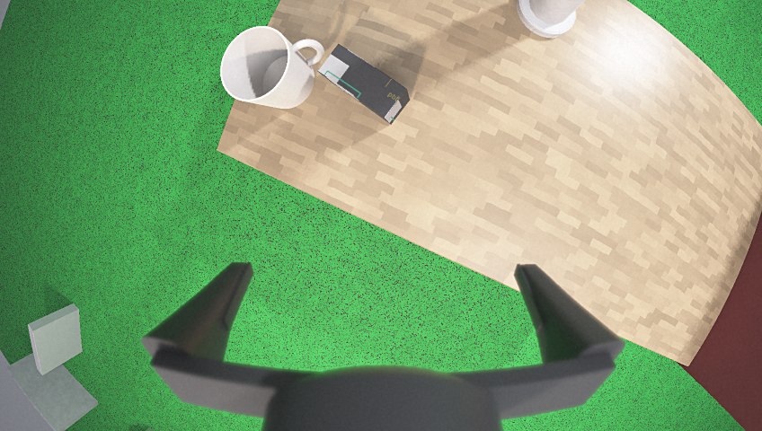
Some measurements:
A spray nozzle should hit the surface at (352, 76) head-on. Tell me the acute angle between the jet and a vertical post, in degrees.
0 deg

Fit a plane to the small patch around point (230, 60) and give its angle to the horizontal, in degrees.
87 deg

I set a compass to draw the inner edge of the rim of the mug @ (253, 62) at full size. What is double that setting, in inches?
4 inches

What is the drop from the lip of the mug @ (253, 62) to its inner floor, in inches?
4 inches

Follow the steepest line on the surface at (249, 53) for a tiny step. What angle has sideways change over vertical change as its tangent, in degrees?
3 deg

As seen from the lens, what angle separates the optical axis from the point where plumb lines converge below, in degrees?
12 deg

